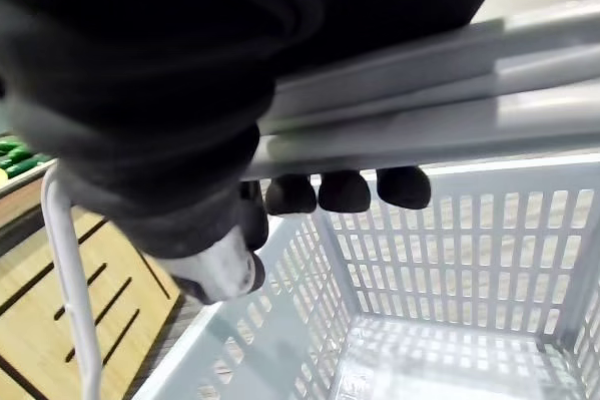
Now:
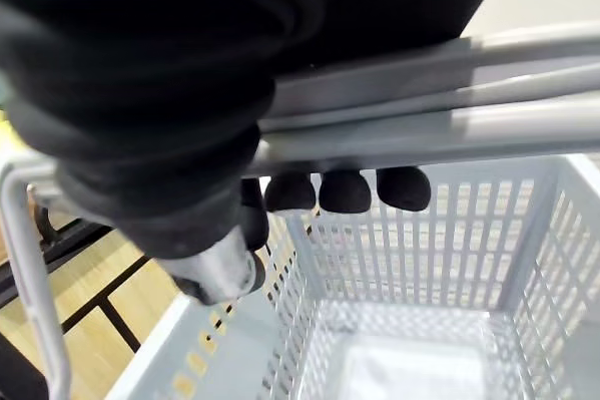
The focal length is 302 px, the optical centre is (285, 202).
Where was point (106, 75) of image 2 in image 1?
on the gripper
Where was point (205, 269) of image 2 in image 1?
on the gripper
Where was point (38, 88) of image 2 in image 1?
on the gripper
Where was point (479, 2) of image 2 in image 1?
on the gripper
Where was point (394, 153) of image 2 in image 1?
moved
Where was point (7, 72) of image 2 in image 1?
on the gripper
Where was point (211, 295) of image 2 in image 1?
on the gripper
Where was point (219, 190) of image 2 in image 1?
on the gripper
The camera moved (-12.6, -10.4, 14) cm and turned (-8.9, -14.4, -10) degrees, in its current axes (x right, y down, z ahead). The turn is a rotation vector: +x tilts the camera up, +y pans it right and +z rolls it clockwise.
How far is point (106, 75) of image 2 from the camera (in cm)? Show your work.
In image 1: it moves with the camera, so can't triangulate
Depth by eye ≈ 4.3 cm
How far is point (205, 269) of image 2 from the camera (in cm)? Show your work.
In image 1: it moves with the camera, so can't triangulate
Depth by eye ≈ 7.9 cm
